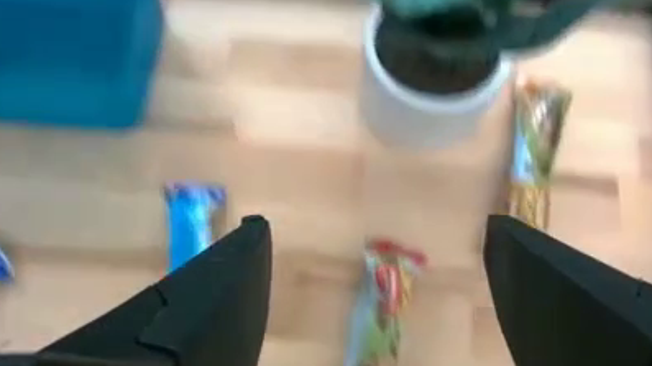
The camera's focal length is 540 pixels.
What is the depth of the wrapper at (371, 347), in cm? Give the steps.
Real size ≈ 3.0 cm
Opposite edges: (348, 343), (396, 353)
Apparent size = √((396 - 348)² + (353 - 343)²) = 49 px
Distance from the camera = focal length × real size / apparent size = 540 × 3.0 / 49 = 33.1 cm
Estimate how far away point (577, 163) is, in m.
0.383
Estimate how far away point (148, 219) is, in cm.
36.7
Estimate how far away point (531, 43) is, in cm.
23.5
